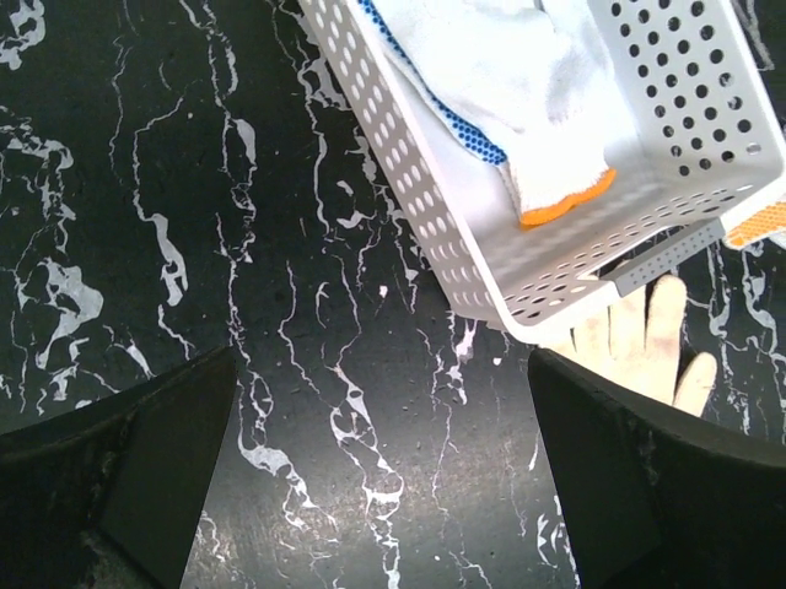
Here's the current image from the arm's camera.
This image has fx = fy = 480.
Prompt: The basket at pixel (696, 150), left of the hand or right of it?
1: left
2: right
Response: 2

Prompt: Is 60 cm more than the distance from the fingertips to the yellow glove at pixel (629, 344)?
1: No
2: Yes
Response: 2

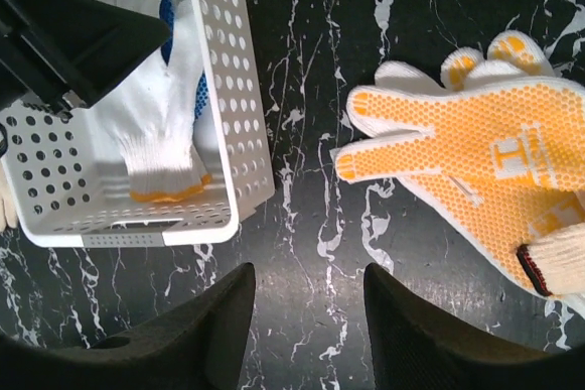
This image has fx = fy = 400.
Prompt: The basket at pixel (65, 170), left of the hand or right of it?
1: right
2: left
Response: 2

